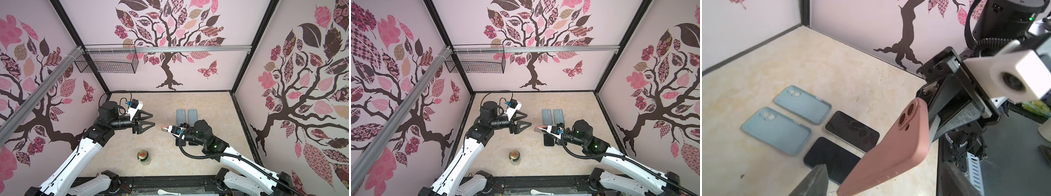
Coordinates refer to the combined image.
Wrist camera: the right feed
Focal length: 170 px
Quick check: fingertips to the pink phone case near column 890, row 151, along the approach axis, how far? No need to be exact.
0.07 m
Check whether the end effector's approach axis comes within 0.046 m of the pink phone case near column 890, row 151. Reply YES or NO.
NO
